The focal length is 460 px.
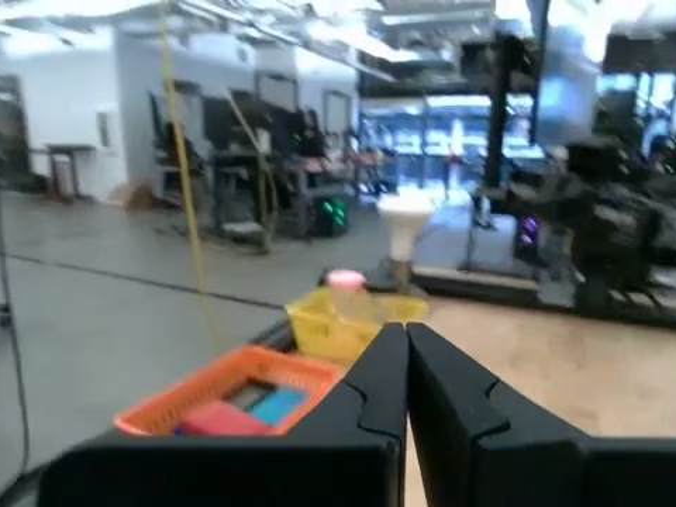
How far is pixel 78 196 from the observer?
5.92m

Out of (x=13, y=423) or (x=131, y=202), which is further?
(x=131, y=202)

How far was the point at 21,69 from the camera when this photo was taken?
558.5 centimetres

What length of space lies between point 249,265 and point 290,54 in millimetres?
2652

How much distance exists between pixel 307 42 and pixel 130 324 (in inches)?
147.30

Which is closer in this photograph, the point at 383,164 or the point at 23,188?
the point at 383,164

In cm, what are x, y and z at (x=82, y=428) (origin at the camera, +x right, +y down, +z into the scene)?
(-97.5, 67.1, 176.7)

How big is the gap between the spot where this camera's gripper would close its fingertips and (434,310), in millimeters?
632

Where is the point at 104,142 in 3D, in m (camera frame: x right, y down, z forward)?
(-2.865, -1.362, 5.743)

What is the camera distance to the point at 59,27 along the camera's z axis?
547.9cm

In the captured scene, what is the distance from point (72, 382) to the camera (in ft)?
6.83

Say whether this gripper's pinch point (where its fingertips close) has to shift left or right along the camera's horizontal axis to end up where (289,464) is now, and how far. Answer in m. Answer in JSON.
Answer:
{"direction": "left", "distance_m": 0.019}

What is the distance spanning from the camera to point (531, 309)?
728 mm

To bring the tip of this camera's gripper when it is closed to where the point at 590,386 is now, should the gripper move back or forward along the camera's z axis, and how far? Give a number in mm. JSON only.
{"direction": "forward", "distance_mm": 383}

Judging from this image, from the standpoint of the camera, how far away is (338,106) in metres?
5.14

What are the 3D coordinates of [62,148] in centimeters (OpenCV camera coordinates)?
(-340.0, -129.8, 578.0)

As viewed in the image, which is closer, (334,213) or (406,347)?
(406,347)

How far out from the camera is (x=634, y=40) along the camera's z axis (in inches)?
150.23

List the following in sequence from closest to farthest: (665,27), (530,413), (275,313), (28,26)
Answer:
(530,413), (275,313), (665,27), (28,26)

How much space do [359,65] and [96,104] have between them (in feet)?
10.60

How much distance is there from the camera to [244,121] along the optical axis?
4457mm

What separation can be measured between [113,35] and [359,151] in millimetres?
3228

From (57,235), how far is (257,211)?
6.731 feet

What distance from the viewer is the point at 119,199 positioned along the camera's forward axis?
19.278ft

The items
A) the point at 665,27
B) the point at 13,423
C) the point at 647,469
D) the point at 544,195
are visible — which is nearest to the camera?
the point at 647,469

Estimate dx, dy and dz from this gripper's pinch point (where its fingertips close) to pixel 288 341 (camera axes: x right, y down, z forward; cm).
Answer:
(-7.6, 8.9, 46.0)

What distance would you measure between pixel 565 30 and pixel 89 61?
5799 mm
